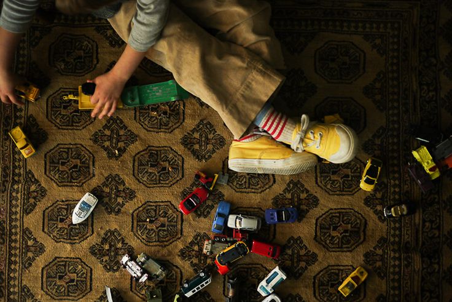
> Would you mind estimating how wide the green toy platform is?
It measures about 0.04m.
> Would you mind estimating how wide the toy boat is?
It measures about 0.03m.
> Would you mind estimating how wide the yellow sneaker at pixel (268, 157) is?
It measures about 0.08m.
